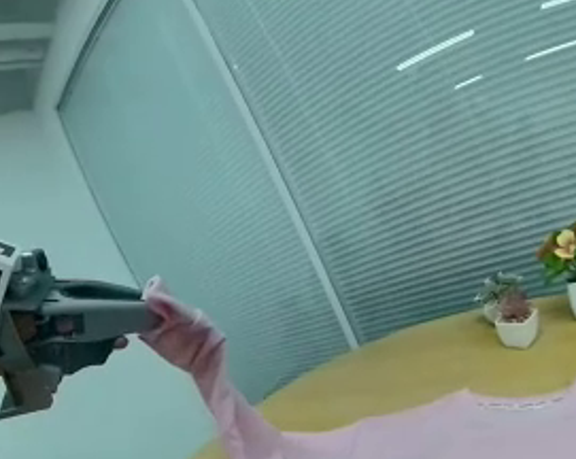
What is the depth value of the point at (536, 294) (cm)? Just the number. 69.0
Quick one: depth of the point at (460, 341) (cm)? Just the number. 49.8
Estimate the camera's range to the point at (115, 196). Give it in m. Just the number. 1.592
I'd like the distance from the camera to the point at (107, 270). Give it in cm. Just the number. 161.6
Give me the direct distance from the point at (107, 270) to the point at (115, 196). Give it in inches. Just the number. 15.0
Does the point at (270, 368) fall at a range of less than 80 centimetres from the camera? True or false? False
